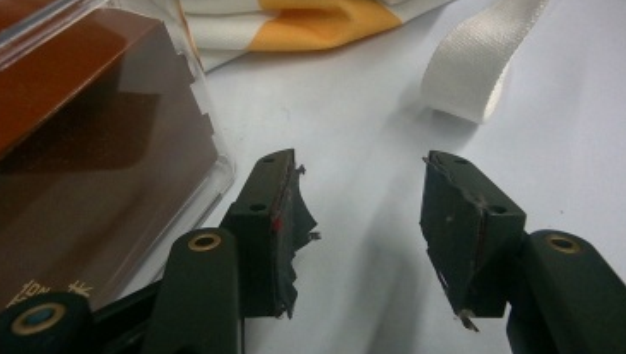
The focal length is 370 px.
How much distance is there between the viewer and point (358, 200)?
5.09 inches

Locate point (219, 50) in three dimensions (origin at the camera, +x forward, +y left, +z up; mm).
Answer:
(162, 41, 55)

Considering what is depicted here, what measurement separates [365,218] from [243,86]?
0.081m

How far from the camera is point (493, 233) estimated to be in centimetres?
6.7

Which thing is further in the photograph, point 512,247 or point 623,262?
point 623,262

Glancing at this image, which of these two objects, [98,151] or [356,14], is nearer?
[98,151]

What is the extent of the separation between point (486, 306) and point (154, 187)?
0.090 meters

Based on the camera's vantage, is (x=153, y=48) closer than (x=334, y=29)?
Yes

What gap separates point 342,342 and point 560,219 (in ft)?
0.273

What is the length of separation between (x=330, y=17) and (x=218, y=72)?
0.056m

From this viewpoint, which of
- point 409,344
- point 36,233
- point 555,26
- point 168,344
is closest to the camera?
point 168,344

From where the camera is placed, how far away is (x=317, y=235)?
122mm

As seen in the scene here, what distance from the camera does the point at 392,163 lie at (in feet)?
0.450

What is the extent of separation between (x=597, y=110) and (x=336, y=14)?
0.383ft

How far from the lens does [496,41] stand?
10.2cm

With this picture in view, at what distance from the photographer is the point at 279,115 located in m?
0.153

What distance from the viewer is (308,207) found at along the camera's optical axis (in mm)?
128

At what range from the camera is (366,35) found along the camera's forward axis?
0.169m

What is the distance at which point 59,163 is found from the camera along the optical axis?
7.8cm

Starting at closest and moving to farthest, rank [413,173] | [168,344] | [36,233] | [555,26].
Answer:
[168,344] → [36,233] → [413,173] → [555,26]

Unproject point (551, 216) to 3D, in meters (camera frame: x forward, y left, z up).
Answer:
(0.123, -0.081, -0.013)

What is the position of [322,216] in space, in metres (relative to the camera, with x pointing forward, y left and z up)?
(0.127, -0.003, -0.013)

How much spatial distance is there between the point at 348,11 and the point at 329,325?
0.125 metres
